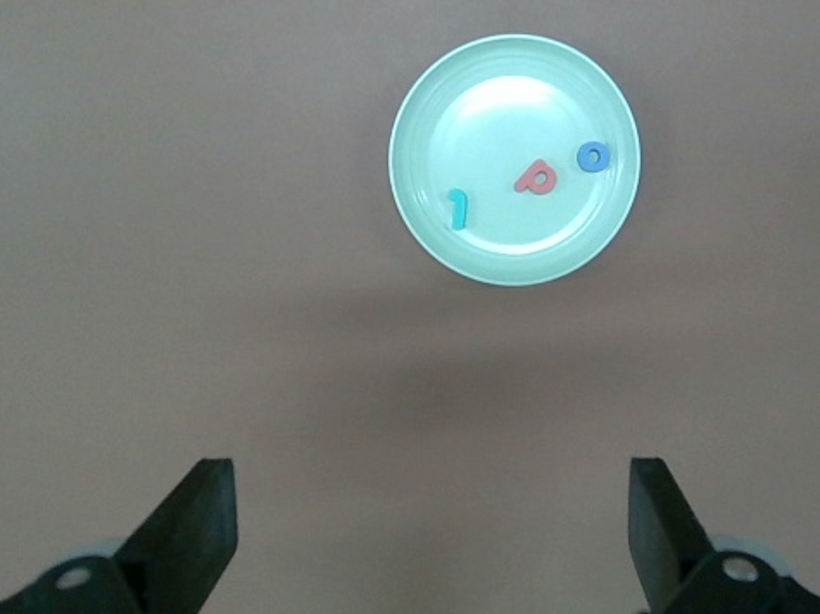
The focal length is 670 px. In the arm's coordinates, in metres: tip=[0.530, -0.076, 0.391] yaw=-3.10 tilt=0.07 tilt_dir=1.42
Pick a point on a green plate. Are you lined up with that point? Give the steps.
Green plate: at (515, 144)
Going straight down, the gripper lands at: (470, 221)
Offset right in the picture ~ 0.038 m
Offset up in the picture ~ 0.061 m
Picture right, in the arm's axes = (cos(yaw), sin(yaw)) = (cos(-3.10), sin(-3.10)) = (-0.999, -0.042)
Picture up, in the arm's axes = (-sin(yaw), cos(yaw)) = (0.042, -0.999)
Move = offset right * picture right + offset up * picture up = 0.038 * (-0.999, -0.042) + 0.061 * (0.042, -0.999) = (-0.035, -0.063) m
Goal = tip + move = (0.530, -0.076) + (-0.035, -0.063) = (0.495, -0.139) m
Length of the move = sqrt((-0.035)**2 + (-0.063)**2) = 0.072 m
Lined up (within 0.02 m)? 0.072 >= 0.02, so no
